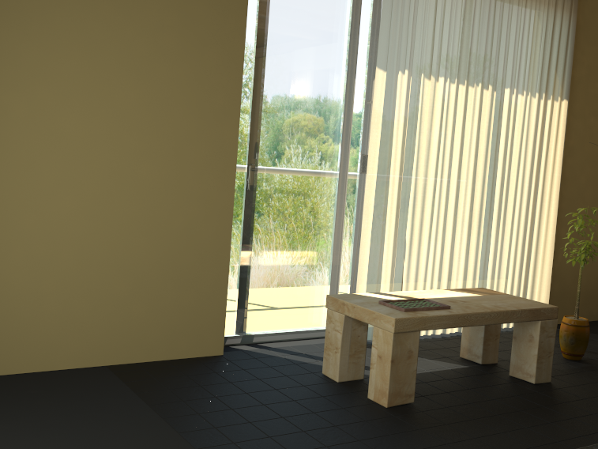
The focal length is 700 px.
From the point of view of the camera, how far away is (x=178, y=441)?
258 cm

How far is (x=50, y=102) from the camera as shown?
3.09 metres

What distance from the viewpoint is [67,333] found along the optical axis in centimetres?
326

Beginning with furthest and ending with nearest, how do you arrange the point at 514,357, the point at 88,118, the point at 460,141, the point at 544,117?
1. the point at 544,117
2. the point at 460,141
3. the point at 514,357
4. the point at 88,118

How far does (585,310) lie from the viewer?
542 centimetres

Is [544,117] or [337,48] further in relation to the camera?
[544,117]

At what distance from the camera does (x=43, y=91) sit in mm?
3067

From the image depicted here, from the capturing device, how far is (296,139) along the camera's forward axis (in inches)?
158

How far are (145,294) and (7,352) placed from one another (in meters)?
0.68

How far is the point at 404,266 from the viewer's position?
432 cm

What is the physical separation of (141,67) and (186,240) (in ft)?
2.89

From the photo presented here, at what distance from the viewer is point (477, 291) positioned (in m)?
3.98

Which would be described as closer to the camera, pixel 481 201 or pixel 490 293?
pixel 490 293

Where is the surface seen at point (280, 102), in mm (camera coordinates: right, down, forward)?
(-103, -690, 3939)

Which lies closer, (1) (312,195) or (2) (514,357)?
(2) (514,357)

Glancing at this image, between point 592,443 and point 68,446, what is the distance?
205 centimetres

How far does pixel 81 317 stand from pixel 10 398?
1.74 feet

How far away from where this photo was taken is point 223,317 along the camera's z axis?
3.71m

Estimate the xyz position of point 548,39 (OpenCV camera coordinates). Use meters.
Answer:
(1.70, -1.26, 4.78)

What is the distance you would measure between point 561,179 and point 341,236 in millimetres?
1862

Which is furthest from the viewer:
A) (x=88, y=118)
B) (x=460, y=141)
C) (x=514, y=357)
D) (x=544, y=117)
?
(x=544, y=117)

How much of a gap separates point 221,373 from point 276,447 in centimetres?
87

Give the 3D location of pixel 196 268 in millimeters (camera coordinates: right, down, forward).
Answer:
(-527, 224, 3584)
